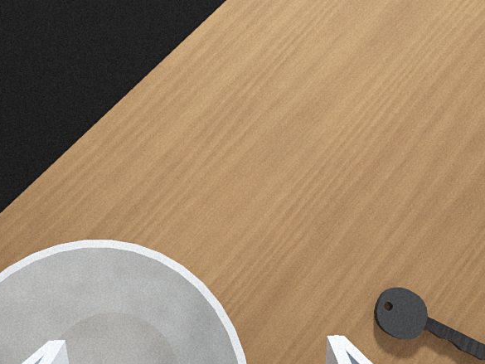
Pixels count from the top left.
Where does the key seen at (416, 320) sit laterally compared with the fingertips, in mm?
97 mm right
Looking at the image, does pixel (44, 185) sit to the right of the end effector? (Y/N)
N
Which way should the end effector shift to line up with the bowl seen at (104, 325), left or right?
left
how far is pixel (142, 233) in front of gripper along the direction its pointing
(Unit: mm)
approx. 79 mm
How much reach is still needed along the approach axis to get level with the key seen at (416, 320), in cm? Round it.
approx. 6 cm
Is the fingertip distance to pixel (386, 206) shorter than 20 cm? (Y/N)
Y
